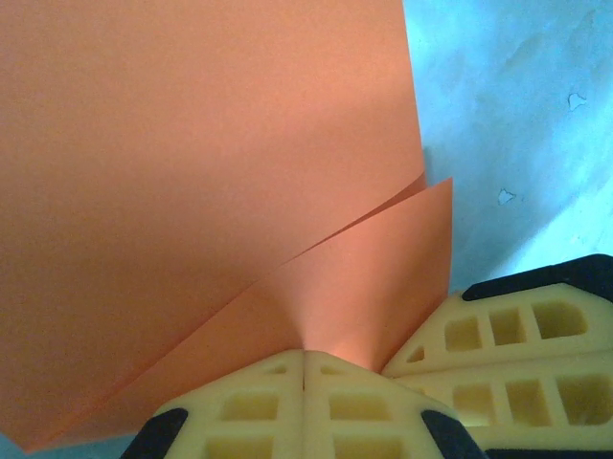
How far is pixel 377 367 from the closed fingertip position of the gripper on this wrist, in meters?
0.029

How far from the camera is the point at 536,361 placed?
0.292 feet

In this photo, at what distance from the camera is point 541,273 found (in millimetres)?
104

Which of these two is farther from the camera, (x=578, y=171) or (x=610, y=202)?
(x=610, y=202)

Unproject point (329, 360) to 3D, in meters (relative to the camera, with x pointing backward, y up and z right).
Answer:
(-0.085, -0.029, 0.006)

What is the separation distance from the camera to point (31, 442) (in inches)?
2.42

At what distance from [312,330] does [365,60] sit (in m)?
0.063

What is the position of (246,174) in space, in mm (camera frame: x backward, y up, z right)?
(-71, 11, -10)

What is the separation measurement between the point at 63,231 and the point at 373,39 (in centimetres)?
7.0

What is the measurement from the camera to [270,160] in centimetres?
7.3

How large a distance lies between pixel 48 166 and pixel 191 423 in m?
0.045

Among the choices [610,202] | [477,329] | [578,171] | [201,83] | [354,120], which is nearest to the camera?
[201,83]

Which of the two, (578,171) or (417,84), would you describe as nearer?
(417,84)

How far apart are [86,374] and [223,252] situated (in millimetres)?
31

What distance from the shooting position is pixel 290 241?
0.266ft

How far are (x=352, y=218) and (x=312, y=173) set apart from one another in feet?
0.054

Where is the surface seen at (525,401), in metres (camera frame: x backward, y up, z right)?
(-0.089, -0.040, 0.054)

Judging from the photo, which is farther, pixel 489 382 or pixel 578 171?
pixel 578 171

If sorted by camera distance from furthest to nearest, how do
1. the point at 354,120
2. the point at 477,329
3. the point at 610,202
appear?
the point at 610,202 → the point at 477,329 → the point at 354,120

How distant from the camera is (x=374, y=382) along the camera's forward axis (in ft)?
0.245

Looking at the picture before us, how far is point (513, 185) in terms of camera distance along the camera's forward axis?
0.134 metres

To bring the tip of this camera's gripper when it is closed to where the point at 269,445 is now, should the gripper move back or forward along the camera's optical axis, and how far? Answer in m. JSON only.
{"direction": "back", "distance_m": 0.035}

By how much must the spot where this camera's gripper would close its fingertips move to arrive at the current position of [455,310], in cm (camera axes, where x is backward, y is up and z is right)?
(-1.9, 1.1, 4.6)

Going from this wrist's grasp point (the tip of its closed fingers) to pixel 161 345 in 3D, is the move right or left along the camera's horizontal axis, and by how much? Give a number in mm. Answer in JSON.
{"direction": "left", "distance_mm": 27}

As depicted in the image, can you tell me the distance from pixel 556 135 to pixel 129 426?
16.8 cm

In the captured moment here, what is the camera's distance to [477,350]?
10.0 cm

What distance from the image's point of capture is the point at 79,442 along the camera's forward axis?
65mm
